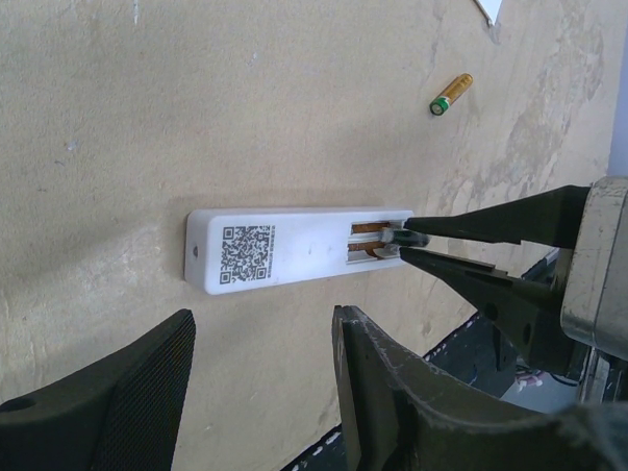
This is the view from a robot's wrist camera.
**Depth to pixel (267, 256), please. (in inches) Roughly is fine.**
8

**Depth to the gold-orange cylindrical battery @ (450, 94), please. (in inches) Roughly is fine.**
12

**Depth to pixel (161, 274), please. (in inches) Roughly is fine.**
8

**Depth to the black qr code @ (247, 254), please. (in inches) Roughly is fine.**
8

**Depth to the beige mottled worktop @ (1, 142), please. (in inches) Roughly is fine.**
6

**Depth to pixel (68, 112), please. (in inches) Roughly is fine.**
6

